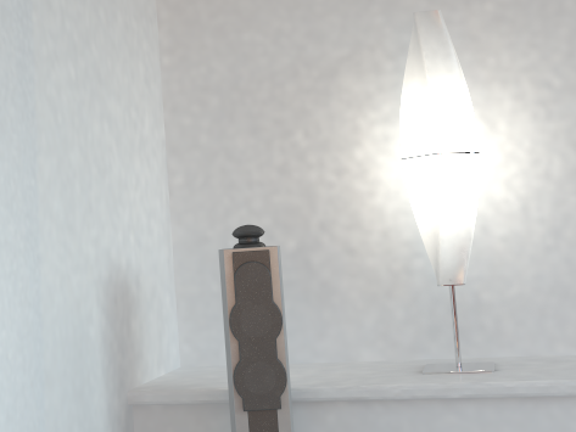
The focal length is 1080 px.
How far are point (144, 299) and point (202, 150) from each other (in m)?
0.71

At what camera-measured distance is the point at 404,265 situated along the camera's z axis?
4161 mm

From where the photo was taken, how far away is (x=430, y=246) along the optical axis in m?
3.83

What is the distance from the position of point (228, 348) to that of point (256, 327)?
14 centimetres

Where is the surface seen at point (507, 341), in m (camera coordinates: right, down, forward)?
(0.79, 0.45, 4.10)

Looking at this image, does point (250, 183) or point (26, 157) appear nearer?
point (26, 157)

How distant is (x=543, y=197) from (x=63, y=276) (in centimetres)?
183

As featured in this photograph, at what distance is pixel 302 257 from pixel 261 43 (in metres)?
0.86

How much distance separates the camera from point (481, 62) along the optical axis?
411cm

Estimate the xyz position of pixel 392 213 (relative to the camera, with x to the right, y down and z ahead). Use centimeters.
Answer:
(39, -1, 417)

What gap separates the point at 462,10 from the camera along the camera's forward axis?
413 centimetres

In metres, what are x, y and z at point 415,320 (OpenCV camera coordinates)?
(0.47, 0.39, 4.15)

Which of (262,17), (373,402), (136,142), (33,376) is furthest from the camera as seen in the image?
(262,17)

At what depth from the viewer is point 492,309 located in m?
4.10

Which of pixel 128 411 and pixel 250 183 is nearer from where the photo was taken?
pixel 128 411

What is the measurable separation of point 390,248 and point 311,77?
28.6 inches

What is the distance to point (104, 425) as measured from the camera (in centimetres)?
345

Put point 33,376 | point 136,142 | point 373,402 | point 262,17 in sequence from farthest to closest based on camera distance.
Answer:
point 262,17 > point 136,142 > point 373,402 > point 33,376

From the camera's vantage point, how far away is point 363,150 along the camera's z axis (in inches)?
165

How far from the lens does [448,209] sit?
12.3 ft

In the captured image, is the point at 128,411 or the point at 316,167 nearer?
the point at 128,411

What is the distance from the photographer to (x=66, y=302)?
3.21 meters

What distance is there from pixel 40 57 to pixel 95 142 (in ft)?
1.57
